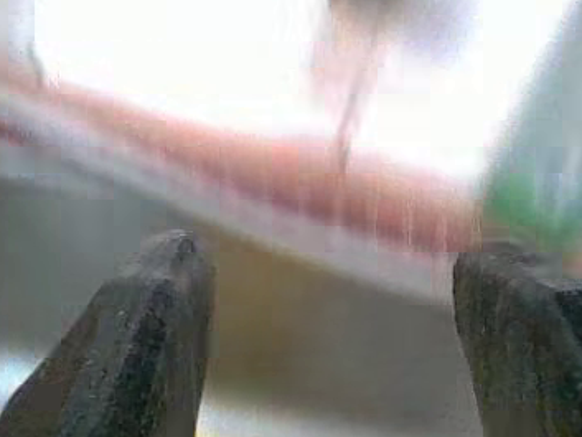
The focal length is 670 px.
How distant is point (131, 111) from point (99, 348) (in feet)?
1.10

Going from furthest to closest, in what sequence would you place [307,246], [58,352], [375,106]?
[375,106]
[307,246]
[58,352]

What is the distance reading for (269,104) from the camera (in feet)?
1.29

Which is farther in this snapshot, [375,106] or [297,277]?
[375,106]

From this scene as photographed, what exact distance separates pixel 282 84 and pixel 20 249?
17.4 centimetres

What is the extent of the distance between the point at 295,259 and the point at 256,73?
12.1 centimetres

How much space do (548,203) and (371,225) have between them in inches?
3.79

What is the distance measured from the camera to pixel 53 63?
14.85 inches

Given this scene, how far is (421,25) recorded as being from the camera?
37.2 cm

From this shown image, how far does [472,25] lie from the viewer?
37.3 centimetres

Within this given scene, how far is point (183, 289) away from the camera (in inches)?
3.09

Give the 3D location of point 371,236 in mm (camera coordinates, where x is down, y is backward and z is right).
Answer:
(9, -346, 42)

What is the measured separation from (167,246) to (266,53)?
304mm

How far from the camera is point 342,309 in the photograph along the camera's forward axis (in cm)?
34.6

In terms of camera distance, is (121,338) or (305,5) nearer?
(121,338)

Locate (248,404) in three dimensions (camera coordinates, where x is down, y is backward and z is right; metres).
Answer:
(0.107, -0.377, -0.025)

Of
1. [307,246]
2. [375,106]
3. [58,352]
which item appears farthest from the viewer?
[375,106]

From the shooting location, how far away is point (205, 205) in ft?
1.05

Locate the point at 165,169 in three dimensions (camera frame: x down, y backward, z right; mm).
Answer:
(-26, -335, -65)

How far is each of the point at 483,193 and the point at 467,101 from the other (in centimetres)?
5.7

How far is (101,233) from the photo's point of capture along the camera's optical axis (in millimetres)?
327

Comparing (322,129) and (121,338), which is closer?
(121,338)

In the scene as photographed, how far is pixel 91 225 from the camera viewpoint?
0.33 m
